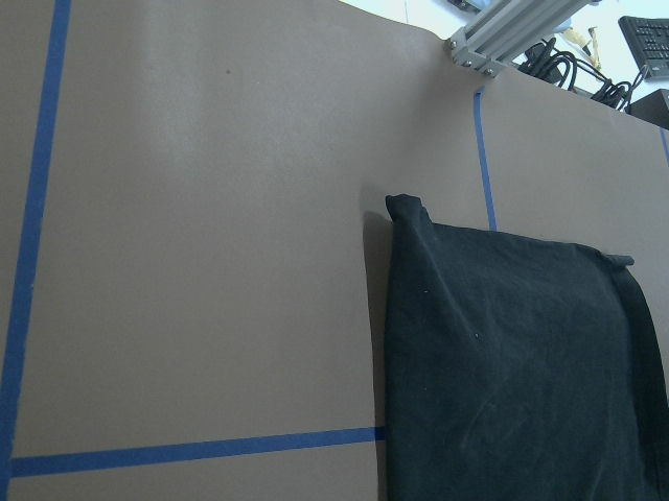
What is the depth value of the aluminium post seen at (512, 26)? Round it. approximately 19 in
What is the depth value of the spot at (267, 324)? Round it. approximately 14 in
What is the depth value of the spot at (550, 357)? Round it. approximately 18 in
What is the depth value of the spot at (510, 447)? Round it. approximately 16 in
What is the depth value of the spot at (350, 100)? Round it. approximately 18 in
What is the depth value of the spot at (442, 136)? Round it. approximately 20 in
